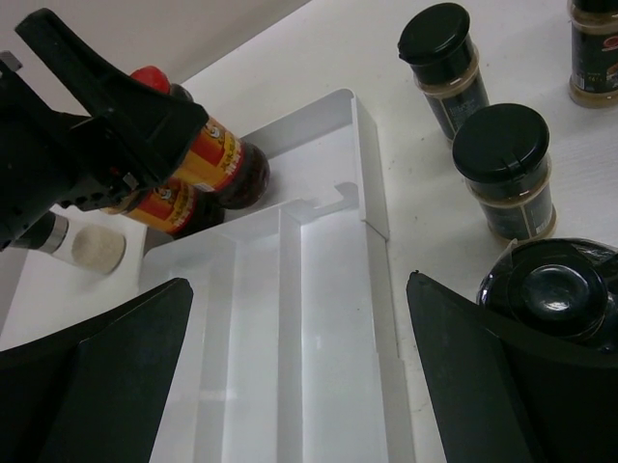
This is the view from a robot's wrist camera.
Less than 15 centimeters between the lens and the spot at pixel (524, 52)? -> no
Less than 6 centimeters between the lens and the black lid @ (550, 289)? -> no
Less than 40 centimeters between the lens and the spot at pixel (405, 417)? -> yes
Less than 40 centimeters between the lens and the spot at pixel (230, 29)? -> no
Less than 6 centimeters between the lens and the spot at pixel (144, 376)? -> no
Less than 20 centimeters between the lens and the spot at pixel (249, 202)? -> no
